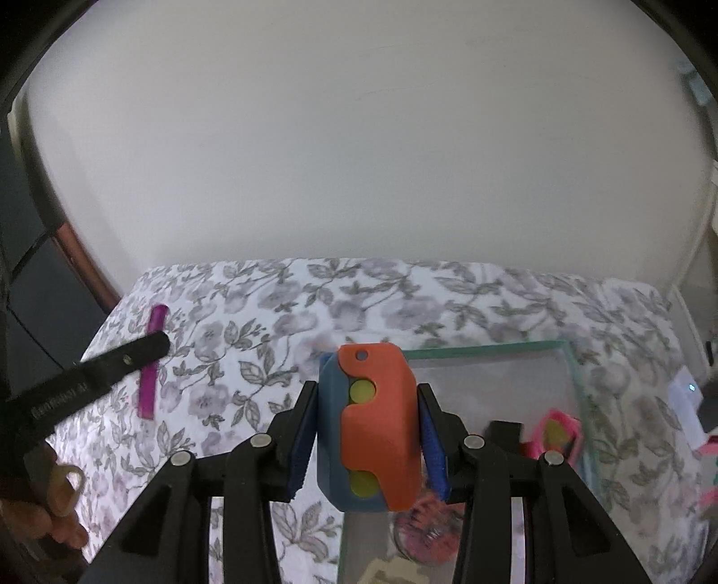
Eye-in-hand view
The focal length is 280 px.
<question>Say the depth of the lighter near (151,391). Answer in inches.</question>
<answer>approx. 5 inches</answer>
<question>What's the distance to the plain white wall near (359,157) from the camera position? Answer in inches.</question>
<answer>approx. 14 inches</answer>
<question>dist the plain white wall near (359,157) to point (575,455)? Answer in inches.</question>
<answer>approx. 17 inches</answer>
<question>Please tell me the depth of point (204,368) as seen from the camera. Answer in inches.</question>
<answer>approx. 14 inches</answer>
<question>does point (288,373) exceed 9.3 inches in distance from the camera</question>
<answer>yes</answer>
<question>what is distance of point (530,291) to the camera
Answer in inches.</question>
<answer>approx. 13 inches</answer>
